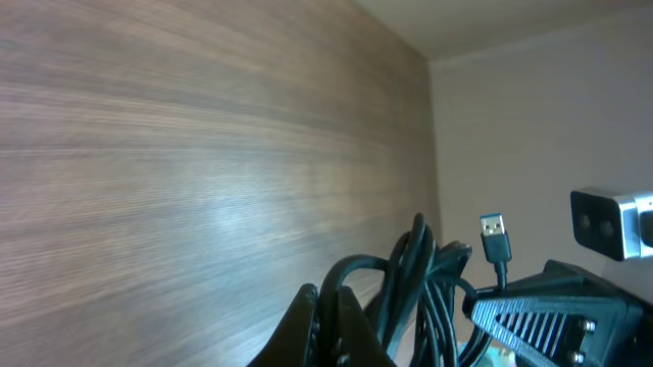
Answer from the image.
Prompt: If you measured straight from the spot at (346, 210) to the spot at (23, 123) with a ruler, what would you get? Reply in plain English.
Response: Roughly 40 centimetres in a straight line.

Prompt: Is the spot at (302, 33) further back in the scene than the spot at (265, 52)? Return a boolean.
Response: True

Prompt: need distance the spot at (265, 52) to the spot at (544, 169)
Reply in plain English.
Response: I'd say 72 centimetres.

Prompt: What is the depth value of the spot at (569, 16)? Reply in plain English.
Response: Roughly 71 centimetres.

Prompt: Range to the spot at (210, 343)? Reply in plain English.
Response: The depth is 32 centimetres.

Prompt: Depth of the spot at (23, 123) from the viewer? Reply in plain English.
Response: Around 22 centimetres.

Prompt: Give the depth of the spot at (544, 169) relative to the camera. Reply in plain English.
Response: The camera is 78 centimetres from the spot at (544, 169).

